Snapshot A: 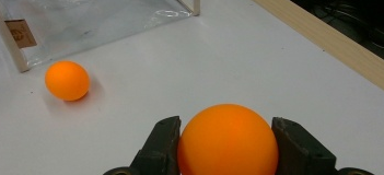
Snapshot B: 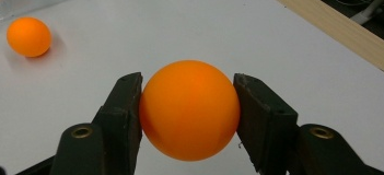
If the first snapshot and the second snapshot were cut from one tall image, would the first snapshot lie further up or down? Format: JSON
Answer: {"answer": "up"}
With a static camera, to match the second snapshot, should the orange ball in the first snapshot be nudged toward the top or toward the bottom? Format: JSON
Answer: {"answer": "toward the top"}
